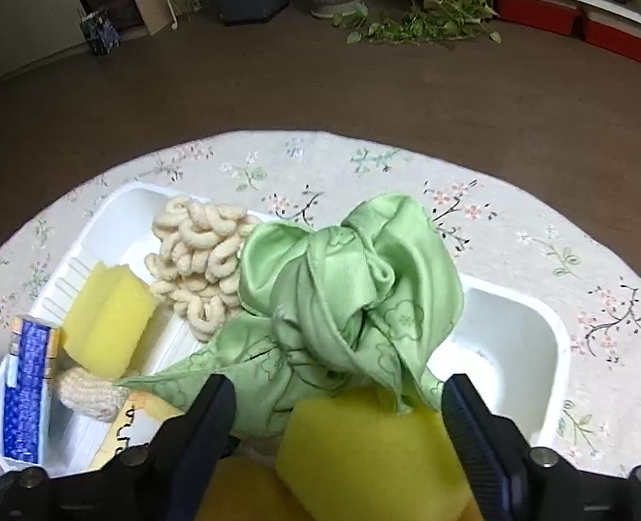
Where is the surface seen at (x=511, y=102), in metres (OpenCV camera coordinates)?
(0.549, -0.469, 0.961)

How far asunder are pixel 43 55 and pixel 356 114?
2.85m

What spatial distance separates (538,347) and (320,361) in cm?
9.9

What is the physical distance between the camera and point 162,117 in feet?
3.99

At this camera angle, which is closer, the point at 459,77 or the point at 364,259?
the point at 364,259

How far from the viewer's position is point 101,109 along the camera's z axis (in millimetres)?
1398

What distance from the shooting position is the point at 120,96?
1.42 m

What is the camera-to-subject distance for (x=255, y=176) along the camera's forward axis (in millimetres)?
251

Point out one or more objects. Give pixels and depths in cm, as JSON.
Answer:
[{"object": "knotted green cloth", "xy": [349, 298], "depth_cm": 10.8}]

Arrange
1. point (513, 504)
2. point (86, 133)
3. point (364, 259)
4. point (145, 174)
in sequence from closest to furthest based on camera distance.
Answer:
point (513, 504), point (364, 259), point (145, 174), point (86, 133)

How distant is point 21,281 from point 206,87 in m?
1.22

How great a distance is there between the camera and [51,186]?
1.17m

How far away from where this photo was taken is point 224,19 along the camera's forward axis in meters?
1.57

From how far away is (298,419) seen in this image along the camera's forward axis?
113mm

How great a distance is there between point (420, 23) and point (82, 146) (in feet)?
4.47

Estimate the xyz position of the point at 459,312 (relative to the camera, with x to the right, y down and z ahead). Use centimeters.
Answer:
(4.8, 1.8, 12.6)

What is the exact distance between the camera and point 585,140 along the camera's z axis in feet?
2.78

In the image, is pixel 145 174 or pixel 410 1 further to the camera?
pixel 410 1
